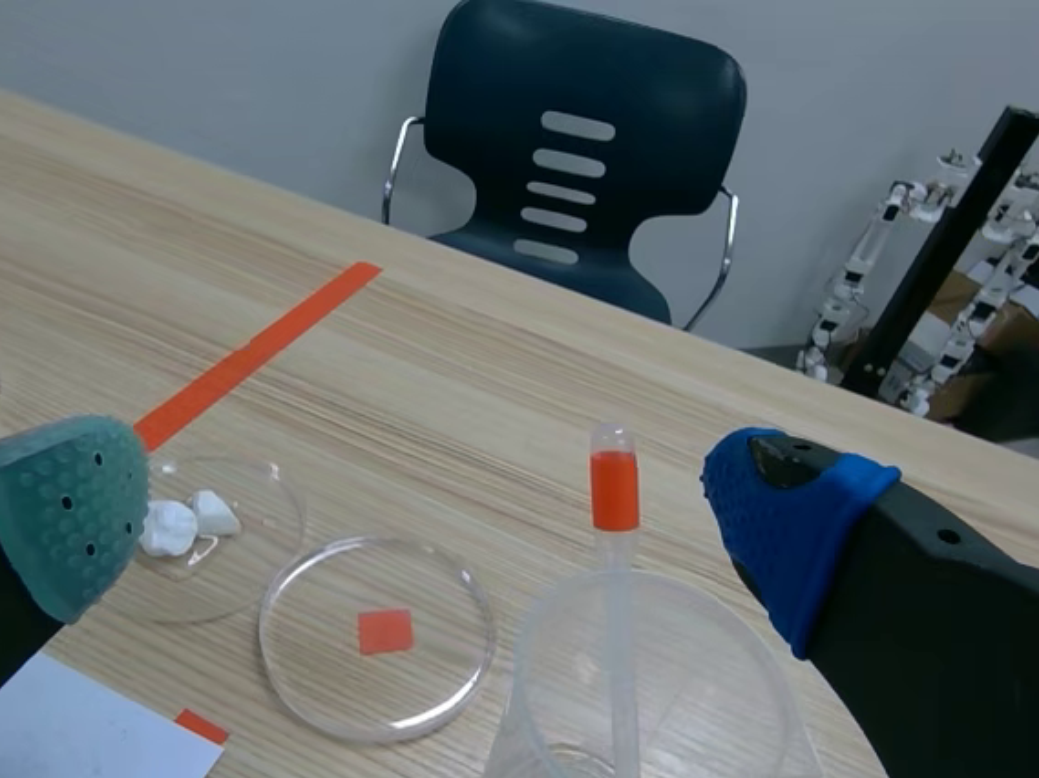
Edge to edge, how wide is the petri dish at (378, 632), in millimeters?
92 mm.
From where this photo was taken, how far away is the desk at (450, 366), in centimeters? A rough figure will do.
43 cm.
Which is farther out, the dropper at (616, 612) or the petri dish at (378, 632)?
The petri dish.
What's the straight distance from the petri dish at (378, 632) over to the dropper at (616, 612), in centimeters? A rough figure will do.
12 cm.
